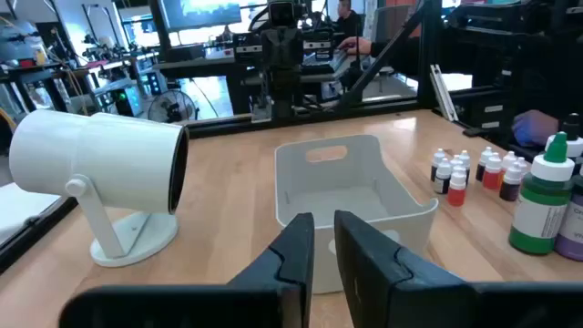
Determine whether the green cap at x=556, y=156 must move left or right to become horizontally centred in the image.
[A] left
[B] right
[A] left
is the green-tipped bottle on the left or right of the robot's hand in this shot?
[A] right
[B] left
[A] right
